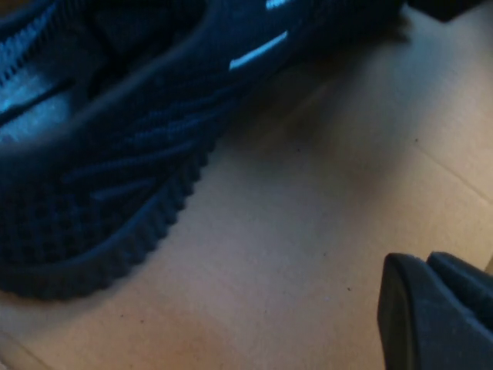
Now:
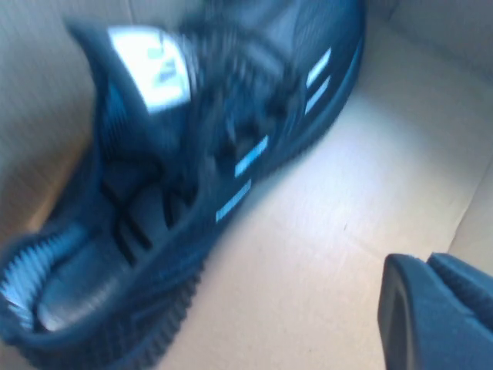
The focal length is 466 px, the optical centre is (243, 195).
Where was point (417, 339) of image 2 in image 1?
on the gripper
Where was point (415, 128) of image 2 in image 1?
[486, 87]
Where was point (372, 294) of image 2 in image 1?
hidden
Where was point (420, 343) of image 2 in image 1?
on the gripper
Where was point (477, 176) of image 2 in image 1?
out of view
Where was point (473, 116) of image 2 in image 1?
out of view
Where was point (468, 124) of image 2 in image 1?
out of view
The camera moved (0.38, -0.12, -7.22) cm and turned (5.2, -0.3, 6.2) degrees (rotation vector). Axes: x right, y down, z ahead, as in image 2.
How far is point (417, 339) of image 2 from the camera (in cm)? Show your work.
Match in image 1: it moves with the camera, so can't triangulate
Depth ≈ 7.2 cm
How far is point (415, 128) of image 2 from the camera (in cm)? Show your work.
Match in image 1: (486, 87)
Lens distortion: small
With the camera's turn undone = (486, 87) rotated by (-5.2, 0.3, -6.2) degrees = (474, 105)
Disparity in x = 474 - 415 = 59 px
Pixels from centre = 474 - 243 = 231 px
Depth = (focal length × move right - pixels from centre × move ahead) / disparity = (466 × 0.38 - 231 × (-7.22)) / 59 = (177.08 - (-1667.82)) / 59 = 1844.9 / 59 = 31.3 cm
